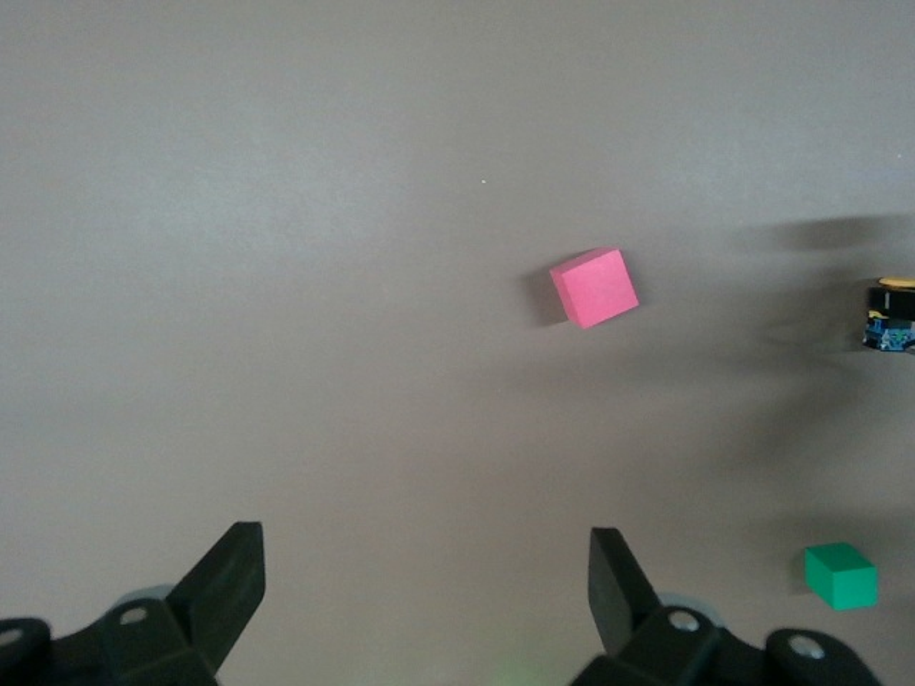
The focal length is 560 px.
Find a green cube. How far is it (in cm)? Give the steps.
Pixel: (839, 572)
Opposite edges: (841, 543), (841, 609)
Span in pixels = 609 - 543 = 66 px
Physical span ≈ 7.4 cm
Distance = focal length · physical span / span in pixels = 560 · 7.4 / 66 = 62.8 cm
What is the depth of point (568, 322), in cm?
59.6
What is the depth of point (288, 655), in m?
0.675
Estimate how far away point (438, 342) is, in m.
0.597
